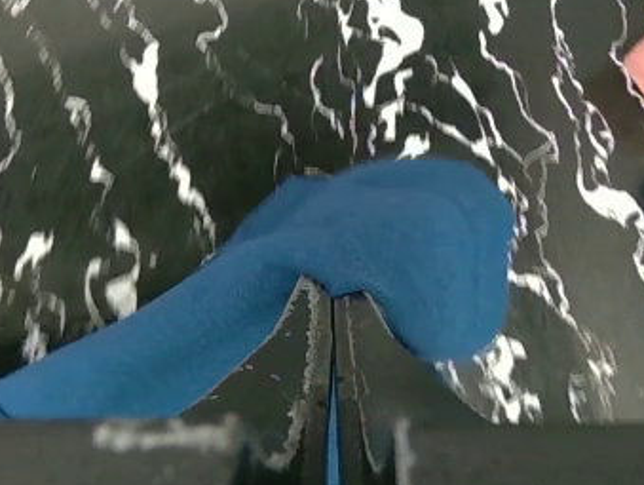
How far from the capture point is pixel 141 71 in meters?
0.367

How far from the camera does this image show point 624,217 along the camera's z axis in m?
0.368

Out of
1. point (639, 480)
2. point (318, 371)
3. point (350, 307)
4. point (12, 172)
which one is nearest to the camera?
point (639, 480)

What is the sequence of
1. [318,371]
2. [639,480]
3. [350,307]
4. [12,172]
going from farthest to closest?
[12,172] > [350,307] > [318,371] > [639,480]

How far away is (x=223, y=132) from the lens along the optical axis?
0.366 meters

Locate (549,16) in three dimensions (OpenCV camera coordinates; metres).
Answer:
(0.117, -0.116, 0.371)

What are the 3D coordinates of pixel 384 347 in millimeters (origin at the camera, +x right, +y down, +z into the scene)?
(9, 14, 105)

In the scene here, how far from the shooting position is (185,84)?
14.45 inches

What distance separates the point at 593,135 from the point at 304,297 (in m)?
0.285

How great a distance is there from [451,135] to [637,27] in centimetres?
11.3

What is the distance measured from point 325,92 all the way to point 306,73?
0.044 ft

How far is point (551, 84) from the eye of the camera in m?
0.370

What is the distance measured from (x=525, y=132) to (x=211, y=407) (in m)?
0.315

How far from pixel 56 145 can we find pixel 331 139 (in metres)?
0.135

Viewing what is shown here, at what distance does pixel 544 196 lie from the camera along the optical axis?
368mm

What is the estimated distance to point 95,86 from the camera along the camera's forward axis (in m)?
0.366

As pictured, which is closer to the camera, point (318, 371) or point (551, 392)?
point (318, 371)

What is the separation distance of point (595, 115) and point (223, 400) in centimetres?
33.0

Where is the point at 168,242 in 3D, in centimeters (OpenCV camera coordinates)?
(-7.4, 0.0, 36.4)

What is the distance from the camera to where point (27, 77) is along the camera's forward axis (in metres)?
0.366

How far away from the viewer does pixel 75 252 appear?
1.191ft

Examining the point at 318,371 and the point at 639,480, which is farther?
the point at 318,371
